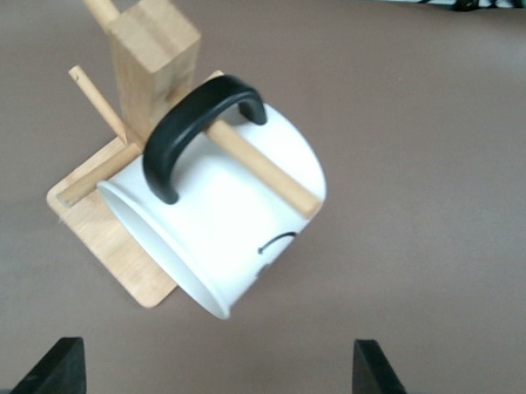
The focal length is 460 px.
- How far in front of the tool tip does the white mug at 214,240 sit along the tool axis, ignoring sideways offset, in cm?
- 4.3 cm
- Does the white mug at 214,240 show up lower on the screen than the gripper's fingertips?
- no
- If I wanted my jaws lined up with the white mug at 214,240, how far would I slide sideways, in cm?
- left by 0.5 cm
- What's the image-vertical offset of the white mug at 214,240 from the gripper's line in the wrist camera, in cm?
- up by 3.7 cm
